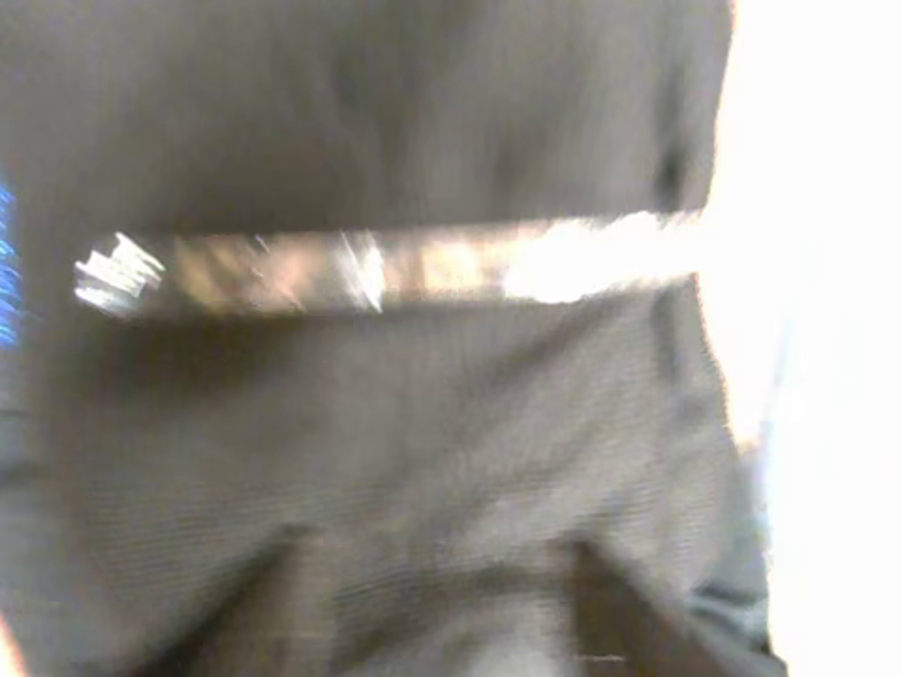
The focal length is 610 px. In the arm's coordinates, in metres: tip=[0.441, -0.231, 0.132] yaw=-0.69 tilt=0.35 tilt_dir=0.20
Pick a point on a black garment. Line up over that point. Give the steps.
Black garment: pixel (303, 489)
Where the gripper would land: (381, 415)
Gap right in the picture ~ -0.021 m
Gap up in the picture ~ -0.019 m
Picture right, in the arm's axes = (cos(yaw), sin(yaw)) = (cos(-0.69), sin(-0.69)) = (0.771, -0.637)
Picture up, in the arm's axes = (-sin(yaw), cos(yaw)) = (0.637, 0.771)
Move = gap right * picture right + gap up * picture up = -0.021 * (0.771, -0.637) + (-0.019) * (0.637, 0.771) = (-0.028, -0.001) m
New position = tip + move = (0.441, -0.231) + (-0.028, -0.001) = (0.413, -0.232) m
Length of the move = sqrt((-0.028)**2 + (-0.001)**2) = 0.028 m
Lined up to begin with (within 0.02 m)? 0.028 >= 0.02, so no
